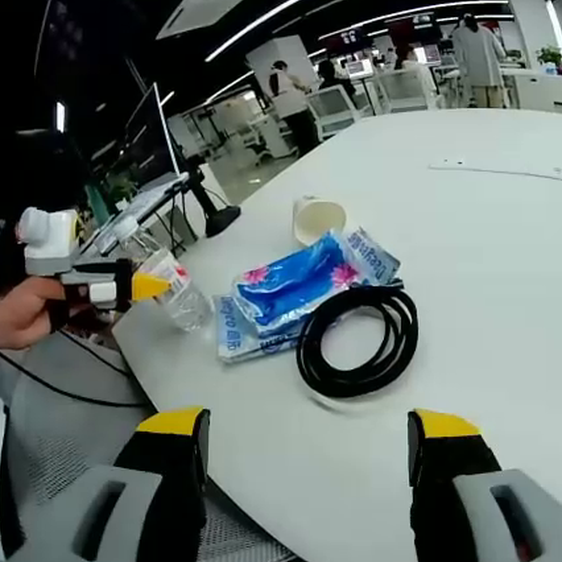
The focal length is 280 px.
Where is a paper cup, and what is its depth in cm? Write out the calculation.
Pixel: (318, 219)
Edges: (293, 220), (346, 220)
Apparent size = 346 - 293 = 53 px
Actual size ≈ 7.3 cm
Depth = focal length * actual size / apparent size = 280 * 7.3 / 53 = 38.6 cm
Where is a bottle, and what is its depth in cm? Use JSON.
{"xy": [174, 294], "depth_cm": 31.4}
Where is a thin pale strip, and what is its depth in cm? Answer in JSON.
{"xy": [501, 170], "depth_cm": 36.5}
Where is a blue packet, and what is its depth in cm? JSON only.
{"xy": [294, 285], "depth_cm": 30.7}
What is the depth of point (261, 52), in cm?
391.7
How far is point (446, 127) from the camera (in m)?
0.619
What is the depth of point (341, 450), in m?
0.178
